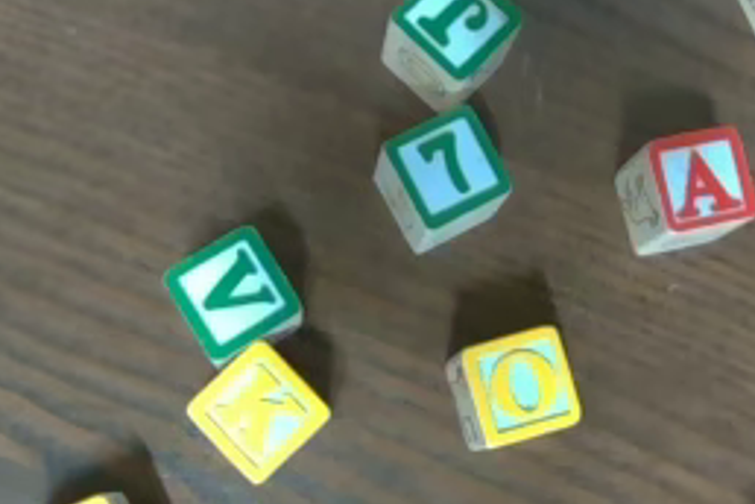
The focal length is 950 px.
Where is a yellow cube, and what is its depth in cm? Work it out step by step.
Pixel: (256, 408)
Opposite edges: (220, 373), (297, 450)
Size in the image = √((297 - 220)² + (450 - 373)²) = 109 px
True size ≈ 3.0 cm
Depth = focal length · true size / size in the image = 950 · 3.0 / 109 = 26.1 cm
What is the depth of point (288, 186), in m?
0.306
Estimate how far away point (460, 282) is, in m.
0.307
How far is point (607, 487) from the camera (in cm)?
30.5
